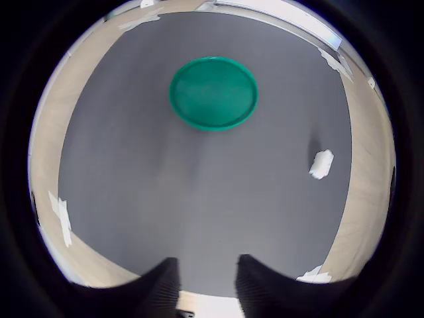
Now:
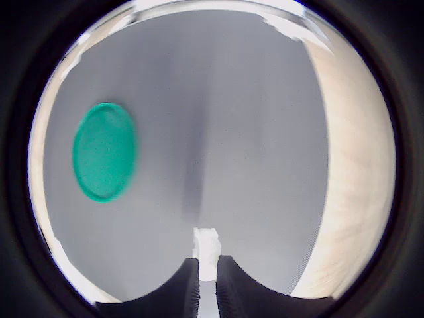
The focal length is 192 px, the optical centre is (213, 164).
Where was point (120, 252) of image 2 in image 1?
[209, 191]
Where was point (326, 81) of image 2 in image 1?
[347, 97]
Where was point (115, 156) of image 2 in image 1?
[233, 99]
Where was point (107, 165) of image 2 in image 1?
[222, 104]
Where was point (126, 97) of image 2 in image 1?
[241, 64]
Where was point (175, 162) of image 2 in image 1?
[281, 115]
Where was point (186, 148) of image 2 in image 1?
[287, 108]
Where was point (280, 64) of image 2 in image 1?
[327, 81]
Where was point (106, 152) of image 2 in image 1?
[222, 94]
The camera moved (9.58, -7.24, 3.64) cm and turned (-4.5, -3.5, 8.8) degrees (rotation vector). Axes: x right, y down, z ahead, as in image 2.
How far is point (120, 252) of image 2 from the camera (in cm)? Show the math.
Same point in image 1: (209, 191)
Lens distortion: too large to triangulate
Estimated depth ≈ 12.9 cm
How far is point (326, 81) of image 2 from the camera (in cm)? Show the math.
Same point in image 1: (347, 97)
Lens distortion: too large to triangulate
Estimated depth ≈ 12.5 cm
